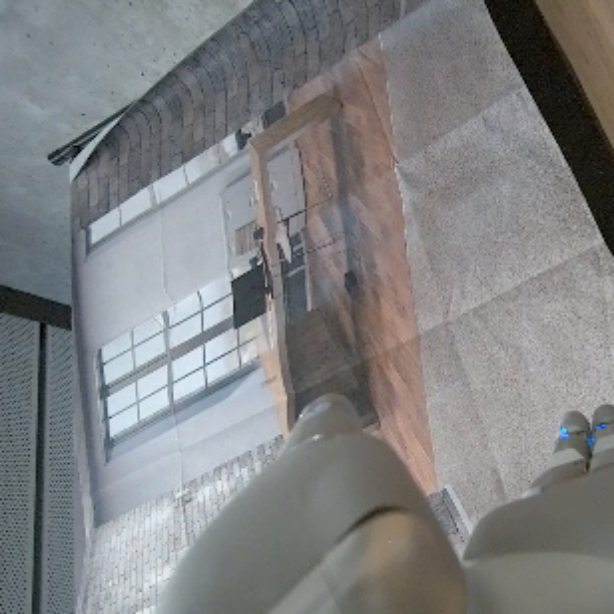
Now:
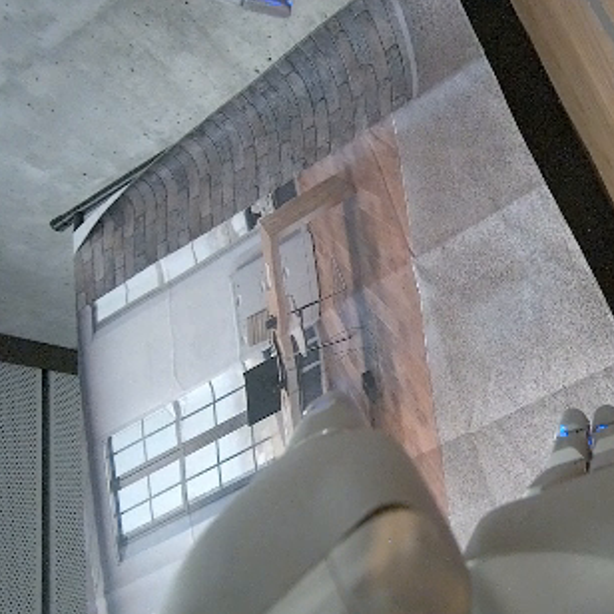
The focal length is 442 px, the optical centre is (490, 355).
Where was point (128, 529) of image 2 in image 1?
[115, 431]
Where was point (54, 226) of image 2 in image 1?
[52, 160]
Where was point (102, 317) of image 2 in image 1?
[96, 239]
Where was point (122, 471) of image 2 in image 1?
[111, 379]
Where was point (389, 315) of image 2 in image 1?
[372, 219]
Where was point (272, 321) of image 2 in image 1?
[259, 232]
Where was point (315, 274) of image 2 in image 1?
[302, 185]
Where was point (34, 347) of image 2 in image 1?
[33, 301]
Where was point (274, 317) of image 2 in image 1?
[261, 228]
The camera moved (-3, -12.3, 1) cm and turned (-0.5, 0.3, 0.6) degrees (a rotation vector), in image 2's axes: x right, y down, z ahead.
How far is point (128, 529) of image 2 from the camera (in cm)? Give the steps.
In image 1: (115, 431)
Lens distortion: small, but non-square pixels can throw off triangulation
Estimated depth ≈ 61.8 cm
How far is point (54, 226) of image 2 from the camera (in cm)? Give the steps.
In image 1: (52, 160)
Lens distortion: small, but non-square pixels can throw off triangulation
Estimated depth ≈ 84.2 cm
